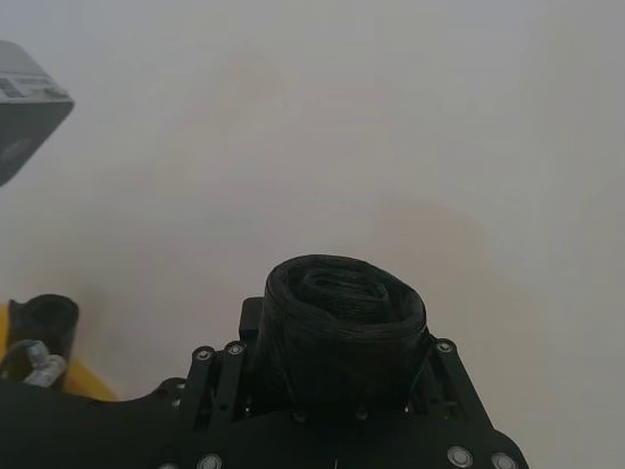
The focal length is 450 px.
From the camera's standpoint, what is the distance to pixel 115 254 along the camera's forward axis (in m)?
0.364

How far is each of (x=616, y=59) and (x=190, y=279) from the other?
0.936 ft

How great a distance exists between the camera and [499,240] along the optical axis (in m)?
0.232

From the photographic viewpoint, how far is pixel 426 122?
23.3cm

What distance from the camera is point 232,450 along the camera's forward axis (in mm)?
109

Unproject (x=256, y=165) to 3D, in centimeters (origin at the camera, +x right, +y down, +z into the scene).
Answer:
(-3.6, -4.4, 28.4)

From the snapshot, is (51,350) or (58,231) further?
(58,231)

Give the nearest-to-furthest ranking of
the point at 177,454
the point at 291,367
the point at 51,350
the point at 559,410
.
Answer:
the point at 177,454
the point at 291,367
the point at 559,410
the point at 51,350

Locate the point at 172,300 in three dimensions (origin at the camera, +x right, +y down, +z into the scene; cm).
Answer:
(-11.0, 5.2, 34.7)

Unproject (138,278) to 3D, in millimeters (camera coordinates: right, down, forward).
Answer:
(-142, 36, 359)

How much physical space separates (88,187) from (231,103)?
0.523 ft

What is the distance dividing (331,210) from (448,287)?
0.263ft

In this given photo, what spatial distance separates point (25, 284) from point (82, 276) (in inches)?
3.44

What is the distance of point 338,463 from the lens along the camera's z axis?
10.5 cm

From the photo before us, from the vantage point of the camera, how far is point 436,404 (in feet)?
0.447

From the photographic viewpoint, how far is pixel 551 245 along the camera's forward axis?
221mm

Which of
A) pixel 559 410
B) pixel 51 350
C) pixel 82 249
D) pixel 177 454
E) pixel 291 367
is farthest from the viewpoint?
pixel 82 249

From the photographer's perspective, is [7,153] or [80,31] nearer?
[7,153]

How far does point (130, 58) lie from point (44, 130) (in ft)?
0.678

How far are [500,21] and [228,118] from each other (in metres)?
0.163

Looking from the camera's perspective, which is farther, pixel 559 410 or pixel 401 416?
pixel 559 410

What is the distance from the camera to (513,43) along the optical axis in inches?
8.19

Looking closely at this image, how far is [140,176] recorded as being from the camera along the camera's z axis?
13.00 inches
